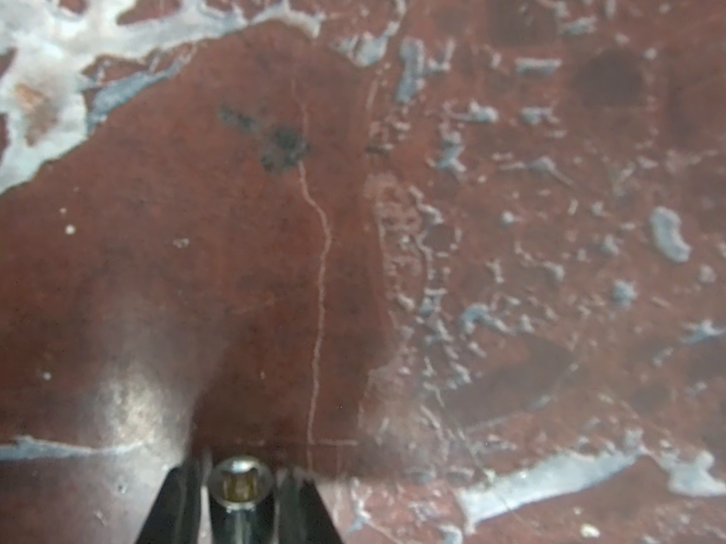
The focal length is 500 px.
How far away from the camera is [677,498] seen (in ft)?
0.40

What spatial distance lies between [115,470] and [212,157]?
0.06 metres

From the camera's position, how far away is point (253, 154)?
0.08 m

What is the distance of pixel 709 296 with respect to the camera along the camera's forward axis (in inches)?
4.24

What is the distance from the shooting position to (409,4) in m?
0.08

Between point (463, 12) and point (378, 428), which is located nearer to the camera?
point (463, 12)

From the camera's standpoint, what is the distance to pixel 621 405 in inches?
4.43

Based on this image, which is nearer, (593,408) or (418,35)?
(418,35)

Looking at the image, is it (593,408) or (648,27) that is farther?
(593,408)

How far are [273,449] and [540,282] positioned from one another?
0.190ft

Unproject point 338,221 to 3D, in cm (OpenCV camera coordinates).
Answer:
(-0.5, -0.9, 9.1)

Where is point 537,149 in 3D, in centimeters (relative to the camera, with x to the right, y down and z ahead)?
(2.8, -2.0, 9.3)

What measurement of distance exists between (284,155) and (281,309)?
2.7 cm

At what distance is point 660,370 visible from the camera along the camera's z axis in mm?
111

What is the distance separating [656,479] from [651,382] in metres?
0.02

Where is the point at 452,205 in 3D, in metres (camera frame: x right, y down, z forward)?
(0.014, -0.011, 0.094)

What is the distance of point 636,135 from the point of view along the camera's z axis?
95mm

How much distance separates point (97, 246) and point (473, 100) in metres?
0.07

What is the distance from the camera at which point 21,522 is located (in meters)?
0.10

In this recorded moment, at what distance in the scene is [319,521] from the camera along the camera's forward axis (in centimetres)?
8.3

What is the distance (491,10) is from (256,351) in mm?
68
